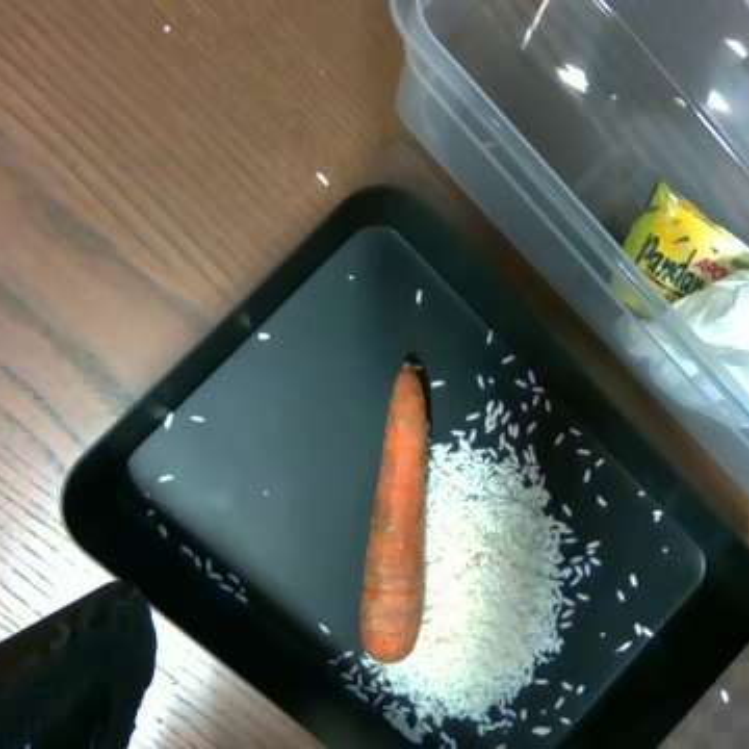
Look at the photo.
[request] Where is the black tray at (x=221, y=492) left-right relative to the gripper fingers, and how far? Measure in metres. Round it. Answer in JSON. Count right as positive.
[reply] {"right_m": -0.10}
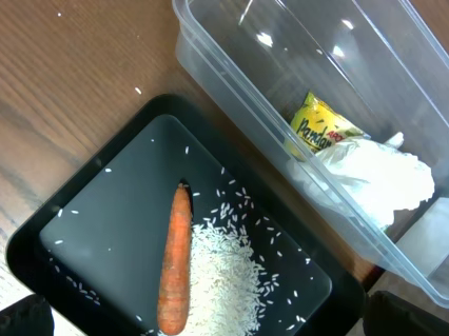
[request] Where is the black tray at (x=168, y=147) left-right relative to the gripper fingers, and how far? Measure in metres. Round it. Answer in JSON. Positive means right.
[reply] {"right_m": -0.03}
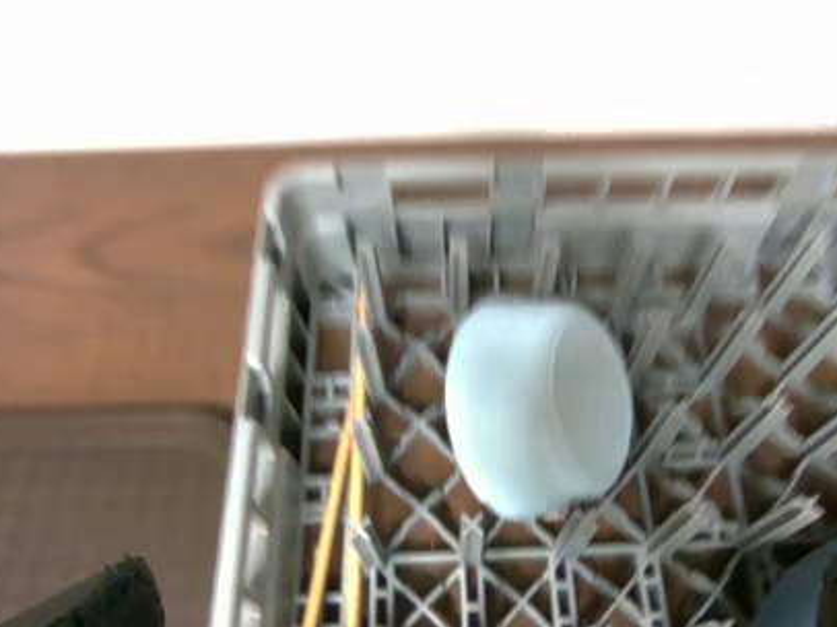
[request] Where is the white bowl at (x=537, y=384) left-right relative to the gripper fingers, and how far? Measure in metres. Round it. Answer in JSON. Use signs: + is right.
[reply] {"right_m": 0.03}
